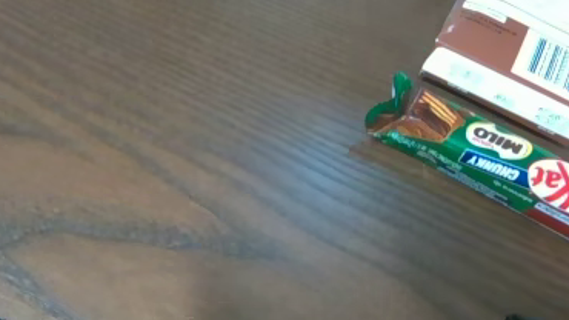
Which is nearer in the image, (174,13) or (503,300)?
(503,300)

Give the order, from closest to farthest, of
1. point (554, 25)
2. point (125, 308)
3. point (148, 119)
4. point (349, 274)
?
point (125, 308), point (349, 274), point (148, 119), point (554, 25)

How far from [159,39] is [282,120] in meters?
0.073

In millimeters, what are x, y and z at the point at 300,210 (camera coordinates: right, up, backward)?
(6, -21, -206)

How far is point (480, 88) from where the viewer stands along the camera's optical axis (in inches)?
9.09

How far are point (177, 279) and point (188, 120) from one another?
0.235ft

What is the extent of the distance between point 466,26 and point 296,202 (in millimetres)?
117

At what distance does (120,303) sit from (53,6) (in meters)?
0.153

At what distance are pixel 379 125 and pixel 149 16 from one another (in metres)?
0.124

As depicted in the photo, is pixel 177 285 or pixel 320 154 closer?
pixel 177 285

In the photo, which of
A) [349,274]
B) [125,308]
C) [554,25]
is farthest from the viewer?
[554,25]

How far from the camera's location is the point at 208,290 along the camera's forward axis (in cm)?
18.2

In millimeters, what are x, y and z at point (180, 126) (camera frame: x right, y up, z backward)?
(-46, 14, -216)

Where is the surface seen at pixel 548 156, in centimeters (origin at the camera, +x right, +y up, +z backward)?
(10.5, 0.1, -20.8)

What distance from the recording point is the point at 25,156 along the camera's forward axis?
196mm

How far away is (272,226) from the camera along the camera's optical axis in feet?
0.655

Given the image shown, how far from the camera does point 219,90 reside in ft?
0.753

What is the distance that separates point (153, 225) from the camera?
0.627ft

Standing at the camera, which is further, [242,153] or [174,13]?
[174,13]

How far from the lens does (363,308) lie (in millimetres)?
189

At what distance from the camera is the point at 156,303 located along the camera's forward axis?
0.176 m

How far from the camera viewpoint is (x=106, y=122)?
0.211 m

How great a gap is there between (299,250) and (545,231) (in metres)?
0.108
